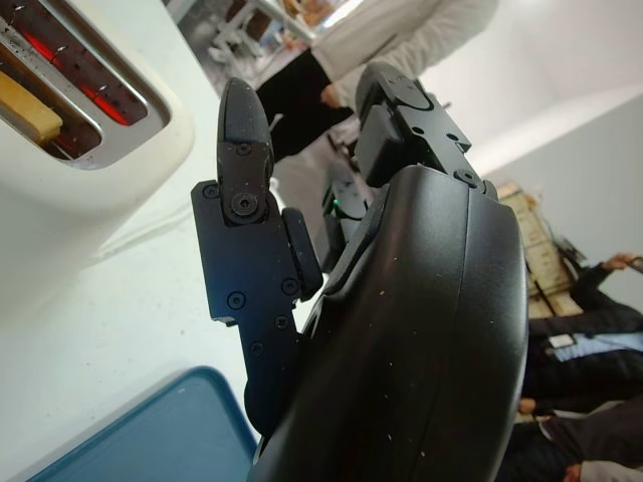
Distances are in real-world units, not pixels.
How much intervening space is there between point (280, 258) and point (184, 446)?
0.259m

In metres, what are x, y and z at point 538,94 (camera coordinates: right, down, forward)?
(2.314, -1.435, 3.033)

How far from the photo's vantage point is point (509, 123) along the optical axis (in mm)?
3198

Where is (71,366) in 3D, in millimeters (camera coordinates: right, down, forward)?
(-171, 93, 213)

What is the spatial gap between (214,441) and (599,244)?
3.171 meters

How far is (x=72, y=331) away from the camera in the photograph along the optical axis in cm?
22.3

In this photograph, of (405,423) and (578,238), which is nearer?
(405,423)

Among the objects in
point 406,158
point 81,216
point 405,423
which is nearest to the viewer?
point 405,423

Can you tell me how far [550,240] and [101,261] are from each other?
3.177m

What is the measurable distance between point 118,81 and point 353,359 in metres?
0.192

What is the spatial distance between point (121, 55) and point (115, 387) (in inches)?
9.06

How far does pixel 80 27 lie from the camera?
0.158 meters

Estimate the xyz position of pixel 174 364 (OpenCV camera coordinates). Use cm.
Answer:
(-12.4, 11.7, 27.5)

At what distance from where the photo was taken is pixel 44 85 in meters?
0.131

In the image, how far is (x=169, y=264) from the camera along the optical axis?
31.9 centimetres

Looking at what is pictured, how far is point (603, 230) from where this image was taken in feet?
7.753

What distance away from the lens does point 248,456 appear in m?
0.284

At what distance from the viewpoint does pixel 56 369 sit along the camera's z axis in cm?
20.5

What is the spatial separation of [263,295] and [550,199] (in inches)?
129.68

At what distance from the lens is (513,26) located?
116.10 inches

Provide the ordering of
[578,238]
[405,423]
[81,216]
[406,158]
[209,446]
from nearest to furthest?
1. [405,423]
2. [406,158]
3. [81,216]
4. [209,446]
5. [578,238]

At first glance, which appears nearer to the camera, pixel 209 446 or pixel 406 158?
pixel 406 158

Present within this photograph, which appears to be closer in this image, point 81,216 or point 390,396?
point 390,396
